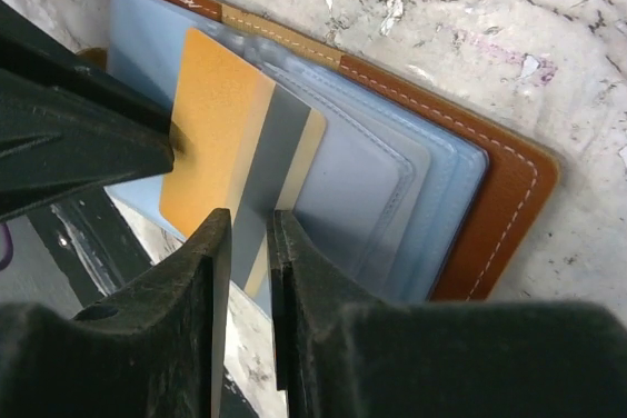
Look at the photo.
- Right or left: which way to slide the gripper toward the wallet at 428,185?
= right
